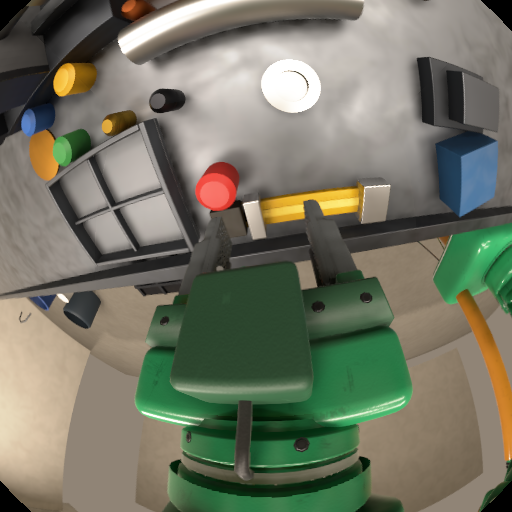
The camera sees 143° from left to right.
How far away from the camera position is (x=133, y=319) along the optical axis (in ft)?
7.40

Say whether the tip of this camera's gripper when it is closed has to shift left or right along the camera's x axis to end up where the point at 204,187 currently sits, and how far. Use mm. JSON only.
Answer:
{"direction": "left", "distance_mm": 59}

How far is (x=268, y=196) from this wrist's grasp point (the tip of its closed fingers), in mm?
110

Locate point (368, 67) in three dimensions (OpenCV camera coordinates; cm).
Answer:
(12.4, -20.7, 13.2)

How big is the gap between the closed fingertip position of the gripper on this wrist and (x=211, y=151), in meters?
0.13

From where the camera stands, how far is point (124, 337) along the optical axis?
9.043 ft

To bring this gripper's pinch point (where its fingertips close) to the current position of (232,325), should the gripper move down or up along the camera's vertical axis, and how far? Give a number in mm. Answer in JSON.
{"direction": "down", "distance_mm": 41}

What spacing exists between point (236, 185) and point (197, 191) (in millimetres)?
42

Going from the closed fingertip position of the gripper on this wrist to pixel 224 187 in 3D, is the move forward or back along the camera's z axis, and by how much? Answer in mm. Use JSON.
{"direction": "forward", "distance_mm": 40}

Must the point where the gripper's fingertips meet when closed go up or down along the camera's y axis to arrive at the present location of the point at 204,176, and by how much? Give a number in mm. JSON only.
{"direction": "up", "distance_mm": 55}

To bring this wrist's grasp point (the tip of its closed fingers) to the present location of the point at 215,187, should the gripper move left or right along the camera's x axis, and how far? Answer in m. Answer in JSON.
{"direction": "left", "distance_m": 0.048}

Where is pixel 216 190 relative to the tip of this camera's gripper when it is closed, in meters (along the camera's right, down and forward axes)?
(-0.047, -0.041, 0.042)

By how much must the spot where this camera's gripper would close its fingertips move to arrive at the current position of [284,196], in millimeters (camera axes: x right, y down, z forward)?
(28, -49, 90)

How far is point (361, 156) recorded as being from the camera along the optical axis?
0.686 ft

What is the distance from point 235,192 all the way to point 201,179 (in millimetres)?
38

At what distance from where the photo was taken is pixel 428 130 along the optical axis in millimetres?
167

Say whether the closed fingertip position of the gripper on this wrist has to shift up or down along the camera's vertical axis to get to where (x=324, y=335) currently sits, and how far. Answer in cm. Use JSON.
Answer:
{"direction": "down", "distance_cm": 5.1}

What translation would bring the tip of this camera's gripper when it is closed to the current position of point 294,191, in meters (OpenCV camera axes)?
(0.042, -0.056, 0.092)

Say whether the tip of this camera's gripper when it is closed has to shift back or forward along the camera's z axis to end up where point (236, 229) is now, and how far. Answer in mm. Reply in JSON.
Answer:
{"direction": "forward", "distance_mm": 106}

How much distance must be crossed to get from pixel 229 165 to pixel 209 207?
56mm
